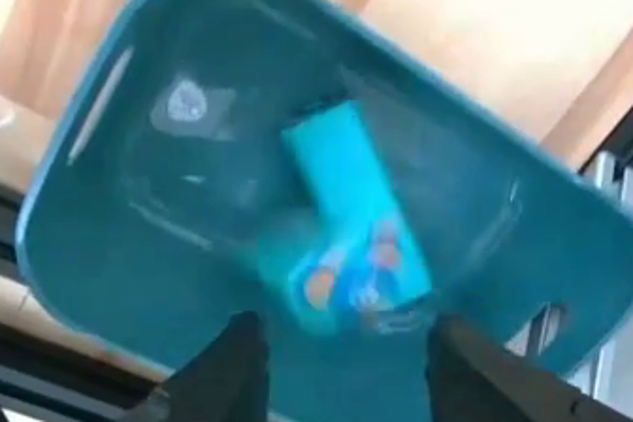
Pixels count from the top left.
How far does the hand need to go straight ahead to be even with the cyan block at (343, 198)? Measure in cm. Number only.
8.4
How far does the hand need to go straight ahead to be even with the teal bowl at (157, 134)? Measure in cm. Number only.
9.5
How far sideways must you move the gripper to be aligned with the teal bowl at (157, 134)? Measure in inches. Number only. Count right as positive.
-2.1
